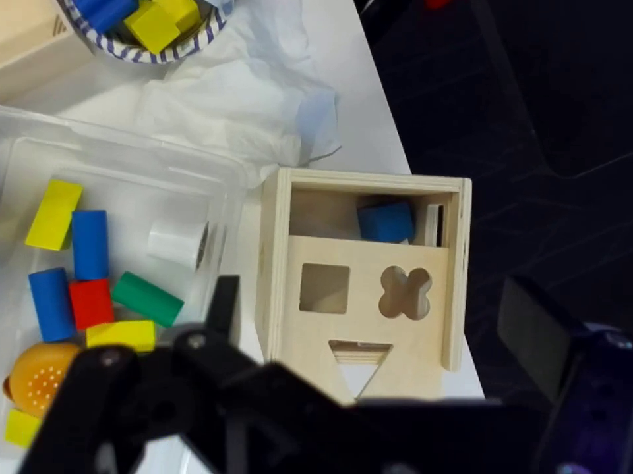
Based on this photo, what's the distance between the blue block at (386,222) and the crumpled white cloth at (242,99)? Answer: 0.161 metres.
What depth would a depth sensor at the camera report for the crumpled white cloth at (242,99)? Answer: 0.412 metres.
How much distance separates the camera from the lid at (364,323)? Answer: 0.350 metres.
Give me the direct distance from point (592,243) to point (415,384). Answer: 1.237 metres.
What's the depth to point (107,114)? Answer: 0.431 metres.
Could you estimate how far the blue block at (386,222) is from the camera? Answer: 0.414 metres.
How far is point (192,21) from where the picture was taken? Answer: 0.425 metres.
Find the distance between point (415,384) and the camera. Answer: 0.358 metres.
